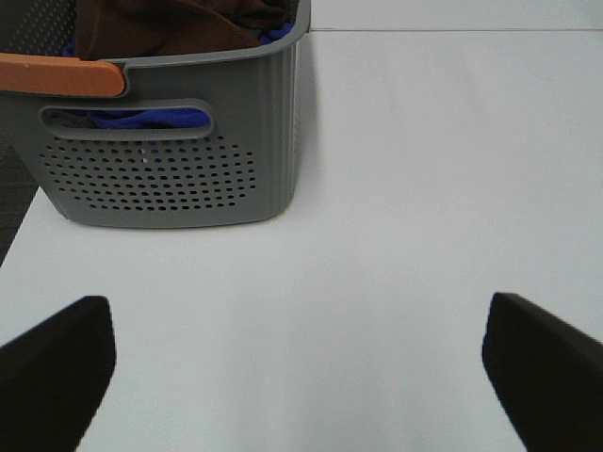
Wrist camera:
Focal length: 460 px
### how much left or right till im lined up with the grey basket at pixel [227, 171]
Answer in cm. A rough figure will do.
left: 6

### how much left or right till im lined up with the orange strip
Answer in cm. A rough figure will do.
left: 14

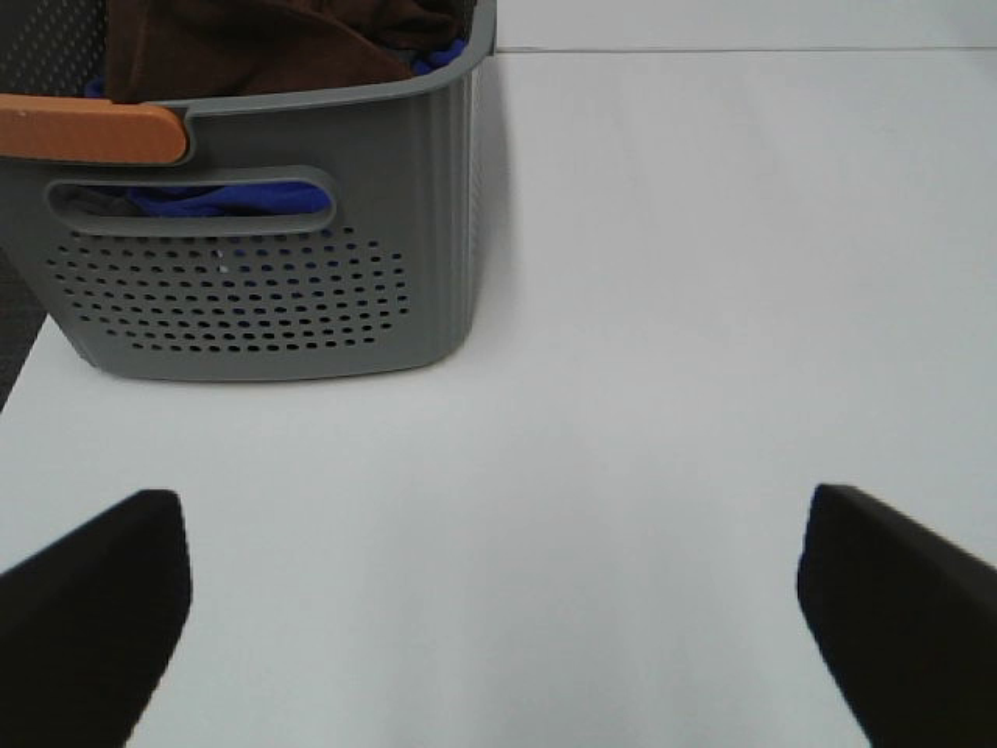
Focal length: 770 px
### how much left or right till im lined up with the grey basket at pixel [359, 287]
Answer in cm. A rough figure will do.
left: 6

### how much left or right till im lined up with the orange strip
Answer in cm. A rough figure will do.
left: 16

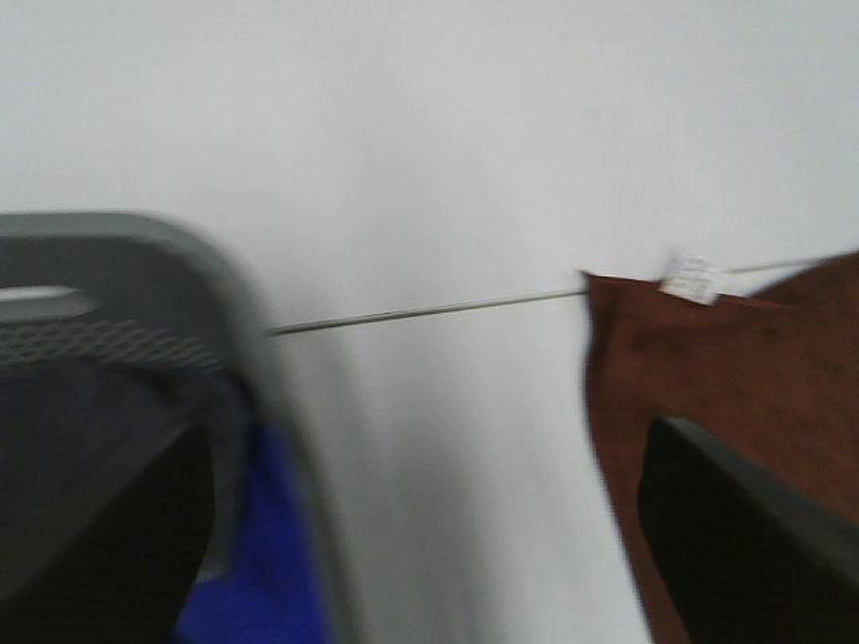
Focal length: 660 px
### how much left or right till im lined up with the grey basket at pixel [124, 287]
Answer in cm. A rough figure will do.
left: 10

